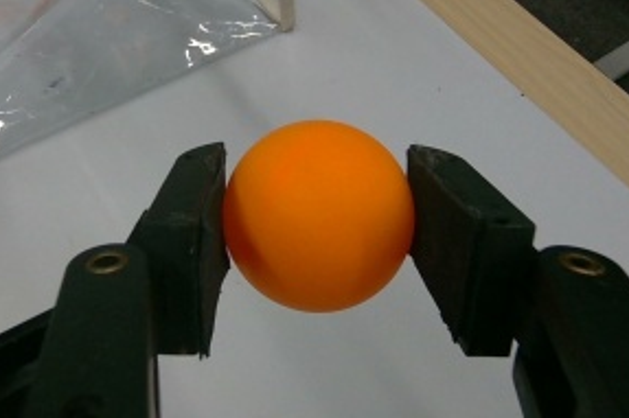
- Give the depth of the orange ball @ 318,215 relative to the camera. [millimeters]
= 79
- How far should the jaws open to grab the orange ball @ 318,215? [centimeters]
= 3.5
